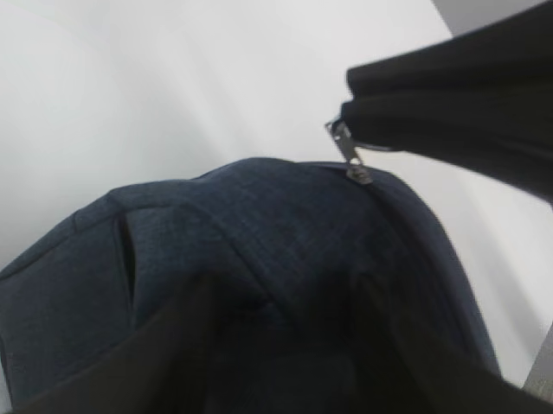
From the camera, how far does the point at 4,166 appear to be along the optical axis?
25.0cm

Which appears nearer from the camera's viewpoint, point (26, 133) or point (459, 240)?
point (26, 133)

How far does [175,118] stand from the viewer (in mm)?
327

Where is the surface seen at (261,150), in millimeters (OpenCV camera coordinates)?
(-13, -49, 370)

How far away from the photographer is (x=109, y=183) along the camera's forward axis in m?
0.283

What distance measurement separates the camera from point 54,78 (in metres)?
0.282

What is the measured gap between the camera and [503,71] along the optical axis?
0.305 feet

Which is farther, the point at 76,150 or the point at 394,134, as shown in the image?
the point at 76,150

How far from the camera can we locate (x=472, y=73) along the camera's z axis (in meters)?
0.097

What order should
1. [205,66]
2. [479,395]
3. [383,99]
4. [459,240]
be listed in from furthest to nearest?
1. [459,240]
2. [205,66]
3. [383,99]
4. [479,395]

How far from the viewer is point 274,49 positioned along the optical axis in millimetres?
417

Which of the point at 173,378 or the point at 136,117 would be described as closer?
the point at 173,378

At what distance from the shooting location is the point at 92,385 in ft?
0.231

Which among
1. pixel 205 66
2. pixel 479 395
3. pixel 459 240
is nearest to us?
pixel 479 395

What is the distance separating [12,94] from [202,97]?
13.5 centimetres

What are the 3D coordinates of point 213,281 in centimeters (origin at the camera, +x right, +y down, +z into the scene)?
(-1.8, 2.1, 12.3)

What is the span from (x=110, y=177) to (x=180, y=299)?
206mm

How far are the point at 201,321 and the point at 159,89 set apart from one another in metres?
0.255

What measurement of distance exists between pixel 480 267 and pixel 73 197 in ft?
1.491

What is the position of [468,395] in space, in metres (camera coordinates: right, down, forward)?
(0.029, 0.029, 0.066)

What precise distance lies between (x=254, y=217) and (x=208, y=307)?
0.029 metres

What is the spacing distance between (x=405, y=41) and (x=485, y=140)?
53.6cm

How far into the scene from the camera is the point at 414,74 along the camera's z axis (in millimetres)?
107
